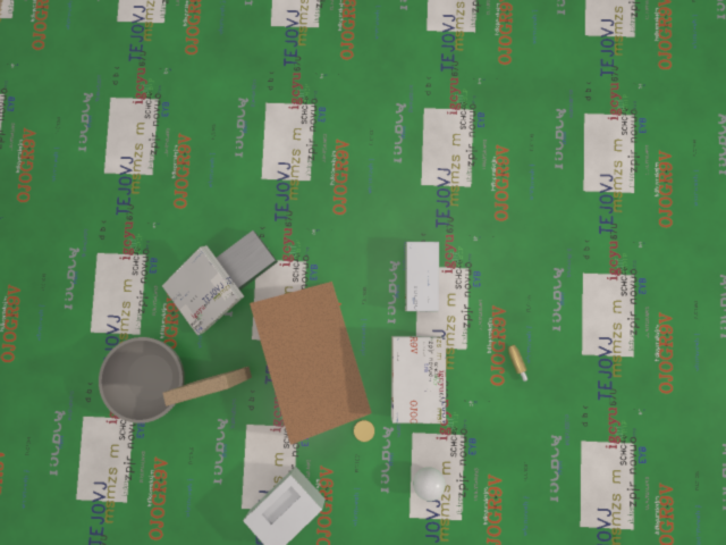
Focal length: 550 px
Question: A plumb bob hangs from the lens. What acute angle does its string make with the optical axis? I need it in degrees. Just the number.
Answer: 5

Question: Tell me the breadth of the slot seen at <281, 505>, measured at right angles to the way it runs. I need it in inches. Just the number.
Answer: 0.6

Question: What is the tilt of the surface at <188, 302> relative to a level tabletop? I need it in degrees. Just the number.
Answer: 25

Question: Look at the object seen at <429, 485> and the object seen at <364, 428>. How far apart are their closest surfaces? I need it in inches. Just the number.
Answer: 2.4

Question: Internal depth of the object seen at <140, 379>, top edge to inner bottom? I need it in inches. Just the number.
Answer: 1.0

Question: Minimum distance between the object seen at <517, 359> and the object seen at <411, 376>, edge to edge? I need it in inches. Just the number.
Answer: 2.9

